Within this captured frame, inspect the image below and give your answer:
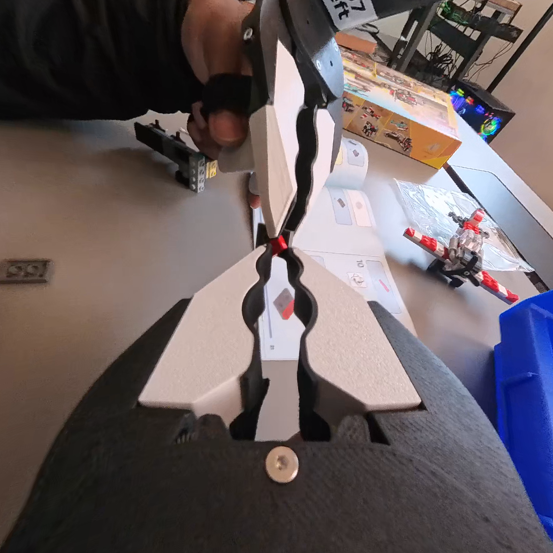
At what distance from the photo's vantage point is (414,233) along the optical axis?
0.877ft

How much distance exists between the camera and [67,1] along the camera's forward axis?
0.596ft

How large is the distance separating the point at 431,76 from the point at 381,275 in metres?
2.90

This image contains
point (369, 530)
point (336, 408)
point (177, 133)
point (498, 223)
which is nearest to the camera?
point (369, 530)

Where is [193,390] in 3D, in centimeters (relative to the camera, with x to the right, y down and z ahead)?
(-2.0, 2.7, 6.8)

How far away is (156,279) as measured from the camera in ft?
0.65

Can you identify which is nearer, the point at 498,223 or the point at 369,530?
the point at 369,530

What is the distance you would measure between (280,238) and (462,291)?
0.720 feet

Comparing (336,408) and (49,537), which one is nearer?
(49,537)

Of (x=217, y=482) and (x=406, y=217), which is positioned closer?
(x=217, y=482)

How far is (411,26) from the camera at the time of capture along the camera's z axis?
2795mm

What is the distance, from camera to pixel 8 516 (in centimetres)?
12.0

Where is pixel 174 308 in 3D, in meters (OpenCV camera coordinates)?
(-0.033, 0.010, 0.092)

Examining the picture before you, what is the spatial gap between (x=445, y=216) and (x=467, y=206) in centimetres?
5.4

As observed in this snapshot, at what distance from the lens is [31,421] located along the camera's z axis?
139 mm

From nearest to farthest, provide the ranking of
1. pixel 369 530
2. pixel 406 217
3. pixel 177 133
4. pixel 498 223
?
pixel 369 530 → pixel 177 133 → pixel 406 217 → pixel 498 223

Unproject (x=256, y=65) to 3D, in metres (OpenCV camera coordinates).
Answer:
(-0.010, -0.106, 0.139)

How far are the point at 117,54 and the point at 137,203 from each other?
10.1 centimetres

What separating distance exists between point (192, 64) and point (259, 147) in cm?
10.1

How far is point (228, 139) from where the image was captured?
162mm

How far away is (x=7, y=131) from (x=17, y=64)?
7.0cm

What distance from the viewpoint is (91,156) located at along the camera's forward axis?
0.25 m

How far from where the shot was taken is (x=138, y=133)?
259 mm
